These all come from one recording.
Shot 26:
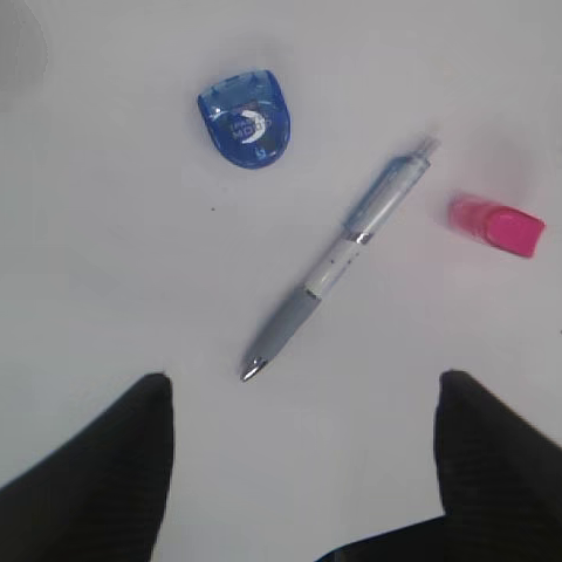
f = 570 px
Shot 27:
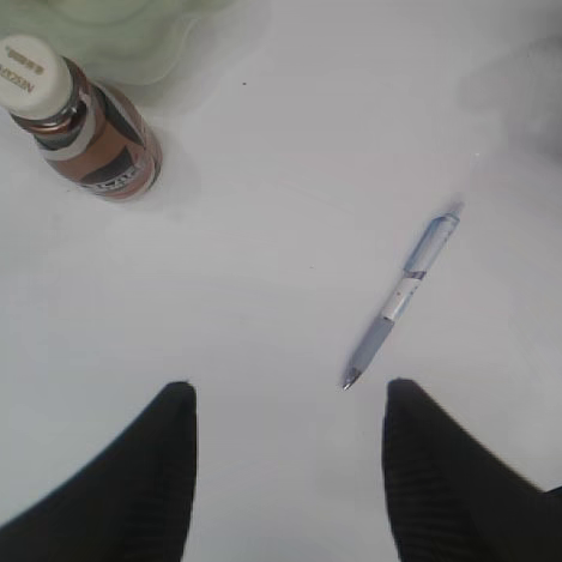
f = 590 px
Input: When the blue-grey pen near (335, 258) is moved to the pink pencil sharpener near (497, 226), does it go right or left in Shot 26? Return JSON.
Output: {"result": "right"}
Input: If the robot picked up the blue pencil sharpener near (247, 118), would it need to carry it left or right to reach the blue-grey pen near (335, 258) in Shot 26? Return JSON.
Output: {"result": "right"}
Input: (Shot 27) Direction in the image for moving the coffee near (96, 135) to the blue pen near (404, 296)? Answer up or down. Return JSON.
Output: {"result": "down"}
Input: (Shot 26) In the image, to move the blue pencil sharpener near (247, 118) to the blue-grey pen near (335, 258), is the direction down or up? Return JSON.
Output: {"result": "down"}
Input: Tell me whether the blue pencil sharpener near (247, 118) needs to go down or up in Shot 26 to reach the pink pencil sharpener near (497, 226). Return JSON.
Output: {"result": "down"}
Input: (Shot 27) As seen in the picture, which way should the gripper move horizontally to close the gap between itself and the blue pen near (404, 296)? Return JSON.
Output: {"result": "right"}
